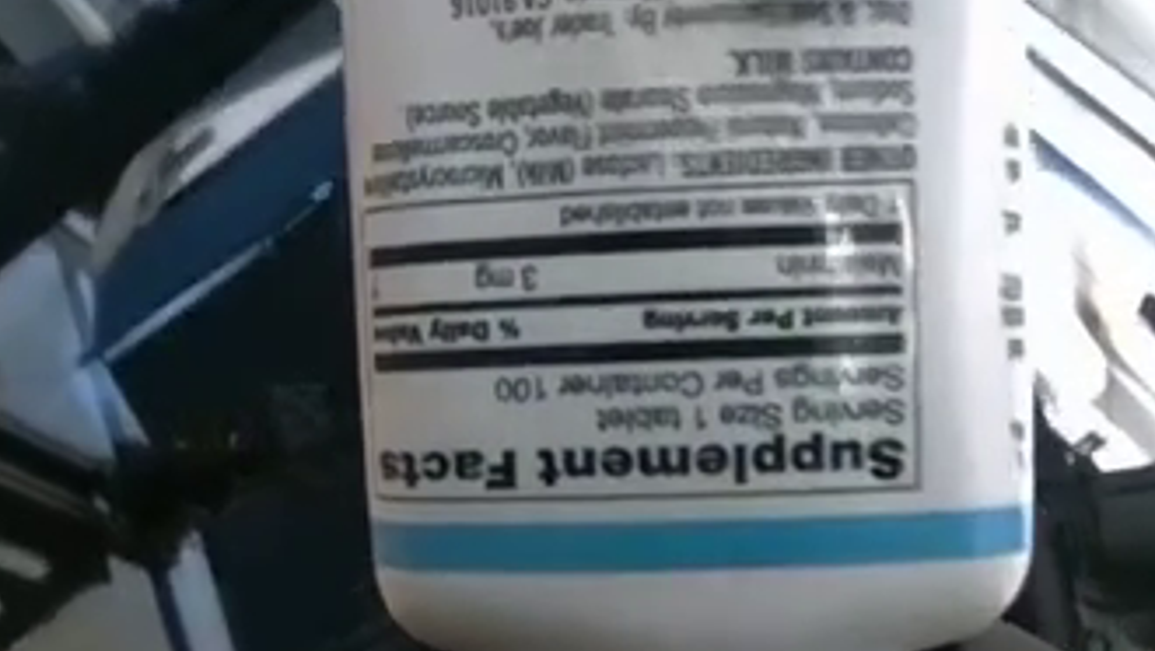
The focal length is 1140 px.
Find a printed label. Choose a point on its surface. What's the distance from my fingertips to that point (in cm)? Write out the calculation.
Where the fingertips would meet: at (676, 647), depth ≈ 11.0 cm
Printed label: at (635, 106), depth ≈ 7.8 cm
Forward = object depth - fingertip depth = 7.8 - 11.0 = -3.2 cm
Right of the fingertips ≈ -0.6 cm
Down from the fingertips ≈ -4.3 cm
Total distance = sqrt(forward^2 + right^2 + down^2) = sqrt((-3.2)^2 + (-0.6)^2 + (-4.3)^2) = 5.4 cm
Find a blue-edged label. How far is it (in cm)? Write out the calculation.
Location: (922, 537)
Opposite edges: (376, 550), (1026, 536)
Apparent span = sqrt((1026 - 376)^2 + (550 - 536)^2) = 650 px
Physical span ≈ 4.7 cm
Distance = focal length * physical span / apparent span = 1140 * 4.7 / 650 = 8.2 cm
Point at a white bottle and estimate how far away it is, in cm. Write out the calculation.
Location: (687, 152)
Opposite edges: (364, 387), (1025, 379)
Apparent span = sqrt((1025 - 364)^2 + (387 - 379)^2) = 661 px
Physical span ≈ 4.8 cm
Distance = focal length * physical span / apparent span = 1140 * 4.8 / 661 = 8.3 cm
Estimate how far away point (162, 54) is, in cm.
53.5
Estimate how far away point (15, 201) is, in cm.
55.4
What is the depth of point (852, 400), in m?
0.08
